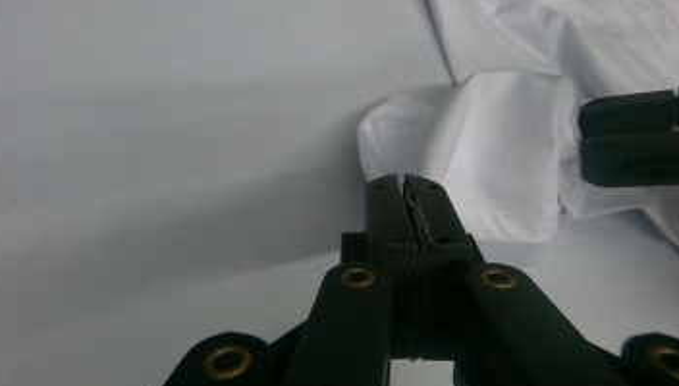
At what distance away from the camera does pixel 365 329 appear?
2.40 inches

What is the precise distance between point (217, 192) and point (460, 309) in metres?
0.114

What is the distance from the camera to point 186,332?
0.468ft

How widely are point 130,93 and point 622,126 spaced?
215mm

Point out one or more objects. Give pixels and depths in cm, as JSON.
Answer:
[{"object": "garment", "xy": [494, 145], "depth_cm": 16.3}]

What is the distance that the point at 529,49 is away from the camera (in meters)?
0.256

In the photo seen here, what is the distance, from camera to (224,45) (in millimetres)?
188

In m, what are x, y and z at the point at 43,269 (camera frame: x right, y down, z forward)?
(-0.093, 0.024, 0.138)

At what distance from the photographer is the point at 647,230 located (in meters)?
0.229

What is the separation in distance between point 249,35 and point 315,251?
0.344ft

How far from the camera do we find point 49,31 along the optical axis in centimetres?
16.7

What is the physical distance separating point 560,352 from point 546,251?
0.542 ft

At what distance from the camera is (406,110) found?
0.196 metres

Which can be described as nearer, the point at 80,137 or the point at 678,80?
the point at 80,137

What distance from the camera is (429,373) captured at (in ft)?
0.531

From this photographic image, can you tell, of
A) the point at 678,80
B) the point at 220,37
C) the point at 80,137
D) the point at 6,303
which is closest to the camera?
the point at 6,303

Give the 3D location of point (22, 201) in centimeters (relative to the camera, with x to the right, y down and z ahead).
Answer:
(-10.4, 0.3, 14.3)

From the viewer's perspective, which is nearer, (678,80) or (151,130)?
(151,130)
